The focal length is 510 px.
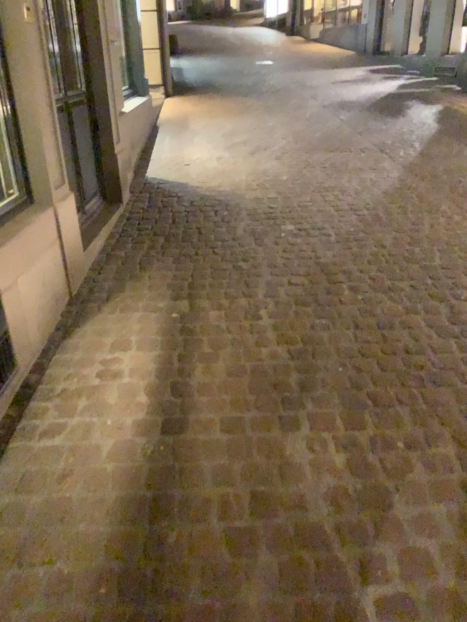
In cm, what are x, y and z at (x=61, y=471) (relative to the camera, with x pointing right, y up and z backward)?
(-54, -53, -162)

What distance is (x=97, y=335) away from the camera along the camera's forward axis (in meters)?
2.31

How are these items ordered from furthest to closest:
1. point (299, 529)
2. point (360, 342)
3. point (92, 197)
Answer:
point (92, 197), point (360, 342), point (299, 529)

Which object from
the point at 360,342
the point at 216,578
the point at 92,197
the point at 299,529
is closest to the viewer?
the point at 216,578

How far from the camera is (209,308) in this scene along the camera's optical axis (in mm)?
2498

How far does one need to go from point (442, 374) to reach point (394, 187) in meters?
2.48

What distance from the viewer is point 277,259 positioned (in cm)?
298

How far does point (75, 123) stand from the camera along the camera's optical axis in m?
3.21

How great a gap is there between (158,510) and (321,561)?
18.8 inches

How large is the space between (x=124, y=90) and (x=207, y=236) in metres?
1.71

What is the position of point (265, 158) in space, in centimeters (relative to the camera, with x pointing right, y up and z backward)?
(31, 138, -485)

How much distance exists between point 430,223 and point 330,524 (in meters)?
2.53

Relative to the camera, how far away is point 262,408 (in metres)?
1.88

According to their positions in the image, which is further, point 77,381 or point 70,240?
point 70,240

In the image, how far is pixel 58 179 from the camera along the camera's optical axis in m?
2.41

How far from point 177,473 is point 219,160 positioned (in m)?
3.68

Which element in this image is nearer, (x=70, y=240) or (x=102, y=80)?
(x=70, y=240)

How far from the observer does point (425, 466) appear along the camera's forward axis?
5.37 ft

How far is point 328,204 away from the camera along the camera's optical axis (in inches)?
149

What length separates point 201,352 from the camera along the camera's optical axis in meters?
2.19

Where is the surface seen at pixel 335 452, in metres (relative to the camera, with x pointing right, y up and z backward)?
(0.34, -0.49, -1.69)

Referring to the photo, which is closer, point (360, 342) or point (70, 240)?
point (360, 342)

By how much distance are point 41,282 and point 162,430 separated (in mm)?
869
